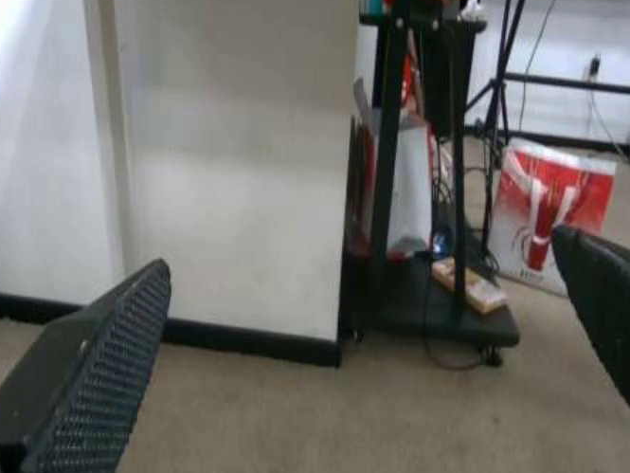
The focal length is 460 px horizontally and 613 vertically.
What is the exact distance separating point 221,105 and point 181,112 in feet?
0.26

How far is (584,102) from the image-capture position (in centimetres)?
270.7

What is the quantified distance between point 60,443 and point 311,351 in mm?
947

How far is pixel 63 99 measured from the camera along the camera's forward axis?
0.89 meters

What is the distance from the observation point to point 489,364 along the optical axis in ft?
3.49

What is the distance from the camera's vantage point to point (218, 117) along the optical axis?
0.87 meters

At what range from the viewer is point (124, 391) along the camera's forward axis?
0.09 meters

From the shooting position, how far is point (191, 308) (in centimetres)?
100.5

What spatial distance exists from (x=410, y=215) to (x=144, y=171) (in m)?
0.61

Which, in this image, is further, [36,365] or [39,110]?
[39,110]

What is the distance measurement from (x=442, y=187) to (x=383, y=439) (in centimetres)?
83.4

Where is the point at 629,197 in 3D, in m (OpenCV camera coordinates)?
(1.476, -0.136, 2.141)

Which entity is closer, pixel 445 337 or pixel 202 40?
pixel 202 40

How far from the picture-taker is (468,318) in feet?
3.49

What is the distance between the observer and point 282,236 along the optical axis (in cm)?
93.7

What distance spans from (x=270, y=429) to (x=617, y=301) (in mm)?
827

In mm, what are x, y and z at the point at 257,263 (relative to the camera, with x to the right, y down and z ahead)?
(-116, 42, 959)

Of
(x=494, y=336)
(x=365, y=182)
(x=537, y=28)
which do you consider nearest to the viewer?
(x=494, y=336)

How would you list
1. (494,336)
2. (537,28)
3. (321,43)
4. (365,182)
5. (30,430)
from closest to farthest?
(30,430), (321,43), (494,336), (365,182), (537,28)

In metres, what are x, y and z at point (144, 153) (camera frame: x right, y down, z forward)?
(-0.331, -0.121, 0.906)

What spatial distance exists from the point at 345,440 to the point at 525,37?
246.6cm

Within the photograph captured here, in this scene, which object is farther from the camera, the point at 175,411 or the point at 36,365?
the point at 175,411

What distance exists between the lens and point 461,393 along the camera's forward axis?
97.9 centimetres
